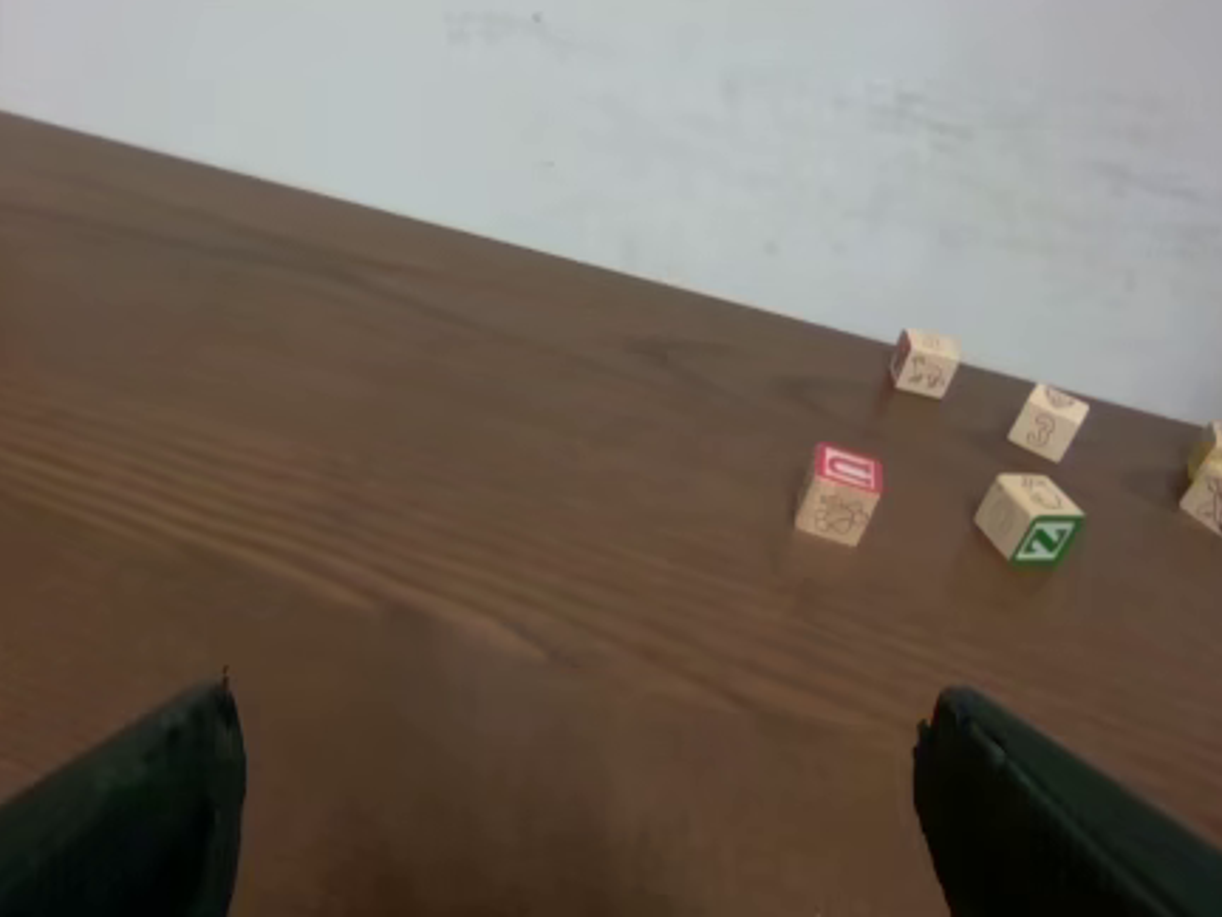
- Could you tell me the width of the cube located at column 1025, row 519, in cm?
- 4.8 cm.
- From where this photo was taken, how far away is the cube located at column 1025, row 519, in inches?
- 16.5 in.
